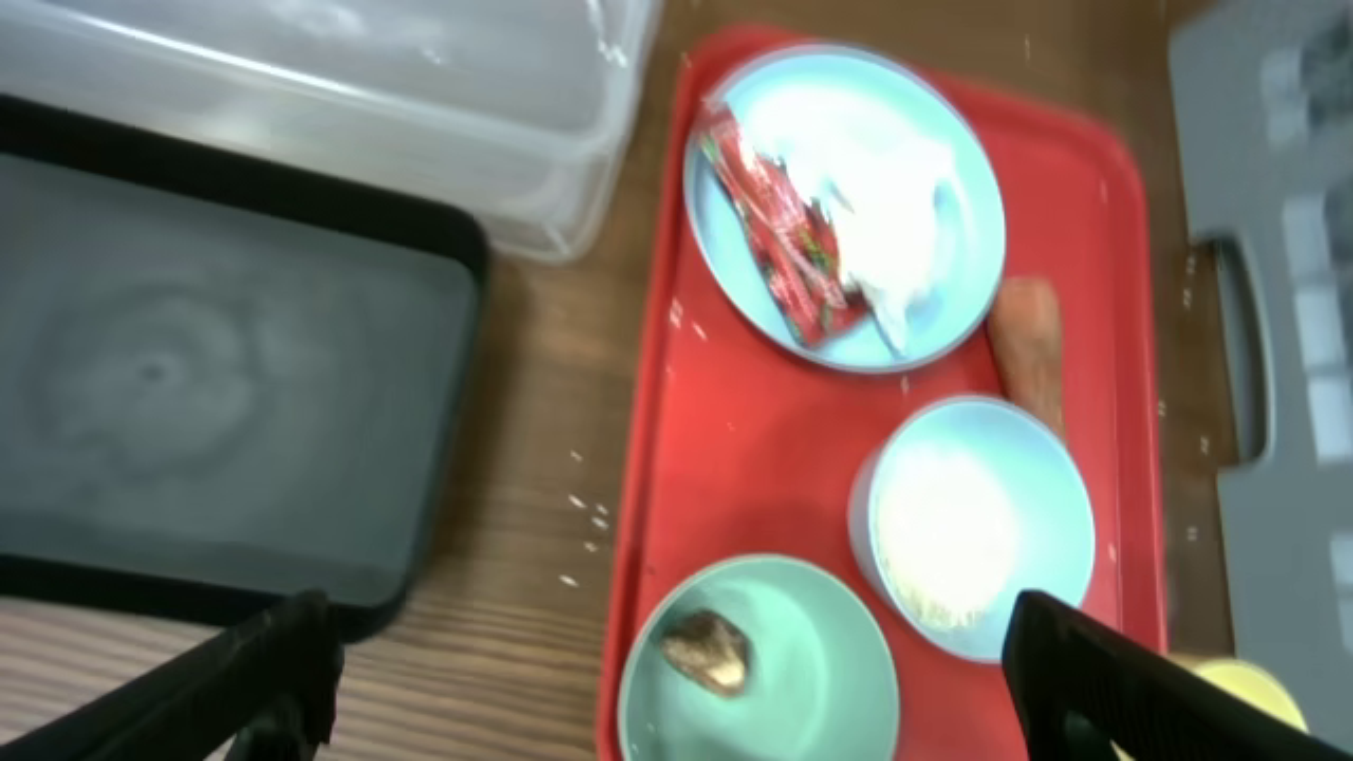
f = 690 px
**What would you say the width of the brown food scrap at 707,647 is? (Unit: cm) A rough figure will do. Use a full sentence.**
From the image, the width of the brown food scrap at 707,647 is estimated at 4 centimeters.

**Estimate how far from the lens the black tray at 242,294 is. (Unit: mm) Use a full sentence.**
In this image, the depth of the black tray at 242,294 is roughly 309 millimeters.

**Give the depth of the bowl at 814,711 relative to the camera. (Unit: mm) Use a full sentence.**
The bowl at 814,711 appears at a camera distance of 321 millimeters.

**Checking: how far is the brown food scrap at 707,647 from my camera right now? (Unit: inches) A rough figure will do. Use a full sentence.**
From the lens, the brown food scrap at 707,647 is about 11 inches away.

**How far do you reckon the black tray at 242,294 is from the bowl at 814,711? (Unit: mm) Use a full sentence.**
The distance of the black tray at 242,294 from the bowl at 814,711 is about 327 millimeters.

